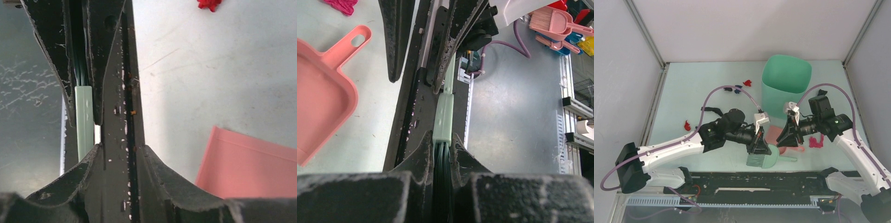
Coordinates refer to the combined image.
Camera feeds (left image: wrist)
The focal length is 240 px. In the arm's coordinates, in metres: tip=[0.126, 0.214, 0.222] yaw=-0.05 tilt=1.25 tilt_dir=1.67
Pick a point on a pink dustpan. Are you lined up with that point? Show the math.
Pink dustpan: pixel (269, 166)
Spot straight below the gripper: (180, 179)
Offset right in the picture ≈ 0.112 m
Offset up in the picture ≈ 0.012 m
Picture right, in the arm's axes = (cos(yaw), sin(yaw)) = (cos(-0.05), sin(-0.05)) = (0.999, -0.050)
Picture up, in the arm's axes = (-sin(yaw), cos(yaw)) = (0.050, 0.999)
Move = offset right × picture right + offset up × picture up = 0.112 × (0.999, -0.050) + 0.012 × (0.050, 0.999) = (0.112, 0.006) m
Target = tip + move = (0.126, 0.214) + (0.112, 0.006) = (0.238, 0.220) m
Length of the move = √(0.112² + 0.006²) = 0.112 m
Lined up (within 0.02 m)? 0.112 ≥ 0.02, so no
